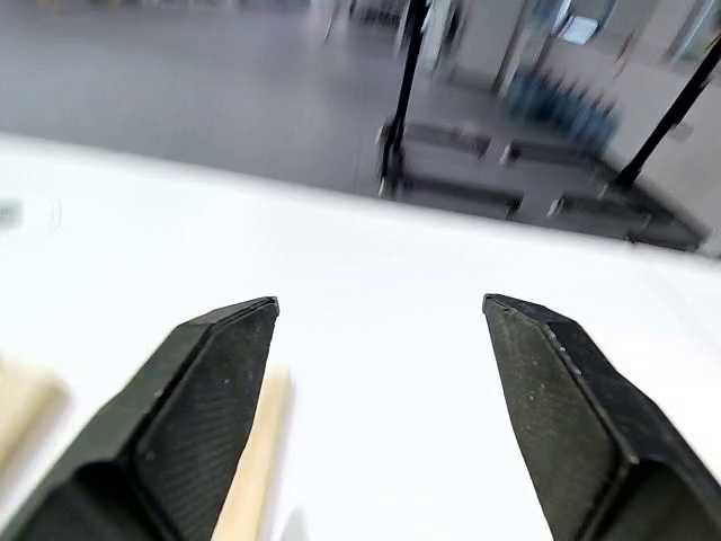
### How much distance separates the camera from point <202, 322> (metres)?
approximately 0.071 m

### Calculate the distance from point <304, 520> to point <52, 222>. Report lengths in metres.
approximately 0.340 m

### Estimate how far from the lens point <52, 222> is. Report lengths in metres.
approximately 0.310 m

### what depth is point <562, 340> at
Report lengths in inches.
approximately 2.6 in

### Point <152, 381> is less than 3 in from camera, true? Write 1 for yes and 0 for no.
1

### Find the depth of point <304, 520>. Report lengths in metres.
approximately 0.182 m

